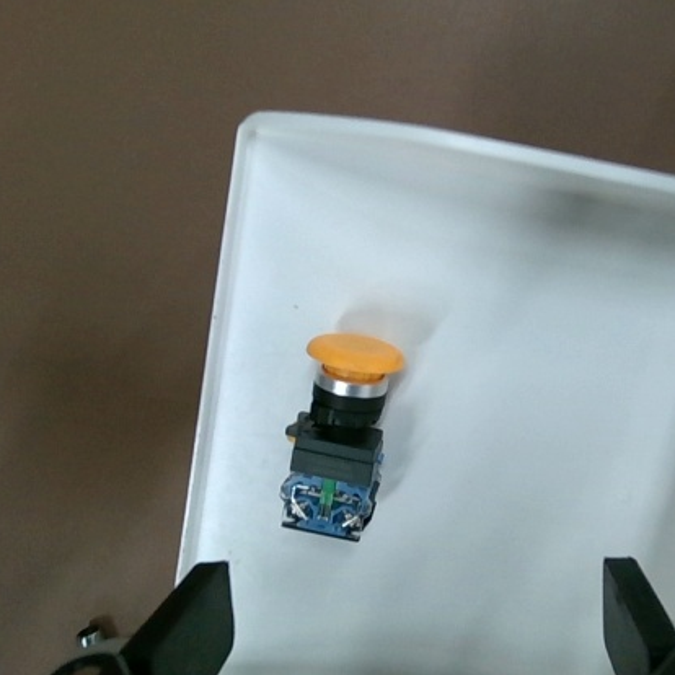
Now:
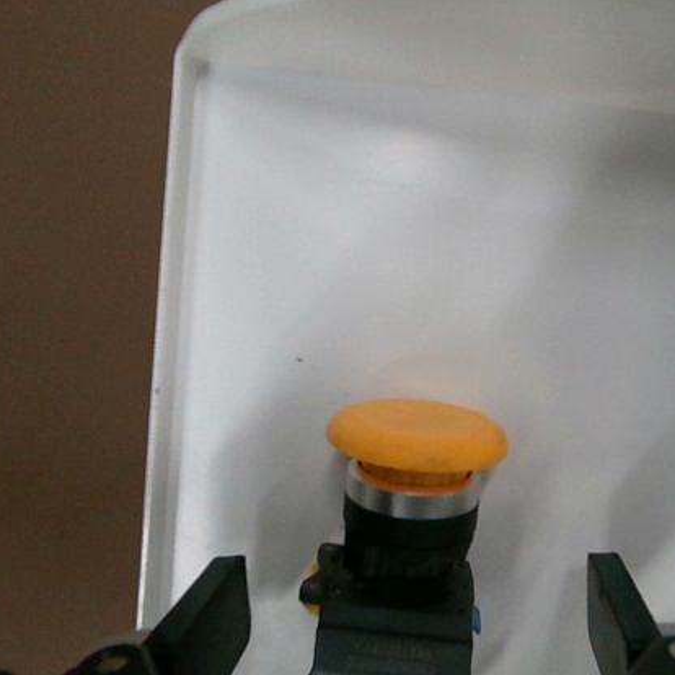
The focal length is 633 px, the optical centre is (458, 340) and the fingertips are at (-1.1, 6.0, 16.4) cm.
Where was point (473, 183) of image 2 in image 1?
[414, 219]
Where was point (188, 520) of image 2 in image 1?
[226, 394]
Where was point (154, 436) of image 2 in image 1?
[211, 343]
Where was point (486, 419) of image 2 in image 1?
[395, 349]
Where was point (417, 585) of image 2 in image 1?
[347, 431]
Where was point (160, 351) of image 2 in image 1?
[218, 295]
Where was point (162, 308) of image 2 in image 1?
[220, 271]
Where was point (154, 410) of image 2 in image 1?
[212, 328]
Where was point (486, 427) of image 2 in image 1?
[393, 353]
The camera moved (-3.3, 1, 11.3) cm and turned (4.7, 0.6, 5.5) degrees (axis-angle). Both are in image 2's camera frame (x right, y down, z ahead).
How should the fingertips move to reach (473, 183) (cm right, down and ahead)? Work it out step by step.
In image 1: (414, 219)
Lens distortion: small
Corrected for the turn = (414, 219) rotated by (-4.7, -0.6, -5.5) degrees = (399, 277)
Parallax in y = 277 − 183 = 94 px
Pixels from centre = 277 − 340 = -63 px
Depth = (focal length × move down − pixels from centre × move ahead) ÷ parallax = (633 × 1 − (-63) × 11.3) ÷ 94 = (633 − (-711.9)) ÷ 94 = 1344.9 ÷ 94 = 14.3 cm
Right of the camera = (x − centre x) × depth ÷ focal length = (473 − 458) × 14.3 ÷ 633 = 0.3 cm
Down from the camera = (y − centre y) × depth ÷ focal length = (183 − 340) × 14.3 ÷ 633 = -3.5 cm
Offset = (right, down, depth) − fingertips = (0.3, -3.5, 14.3) − (-1.1, 6.0, 16.4) = (1.4, -9.5, -2.1) cm
Between the fingers? no
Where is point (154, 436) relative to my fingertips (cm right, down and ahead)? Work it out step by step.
In image 1: (211, 343)
Lens distortion: small
Corrected for the turn = (211, 343) rotated by (-4.7, -0.6, -5.5) degrees = (206, 419)
Parallax in x = 206 − 154 = 52 px
Pixels from centre = 206 − 458 = -252 px
Depth = (focal length × move right − pixels from centre × move ahead) ÷ parallax = (633 × (-3.3) − (-252) × 11.3) ÷ 52 = (-2088.9 − (-2847.6)) ÷ 52 = 758.7 ÷ 52 = 14.6 cm
Right of the camera = (x − centre x) × depth ÷ focal length = (154 − 458) × 14.6 ÷ 633 = -7.0 cm
Down from the camera = (y − centre y) × depth ÷ focal length = (436 − 340) × 14.6 ÷ 633 = 2.2 cm
Offset = (right, down, depth) − fingertips = (-7.0, 2.2, 14.6) − (-1.1, 6.0, 16.4) = (-5.9, -3.8, -1.8) cm
Between the fingers? no
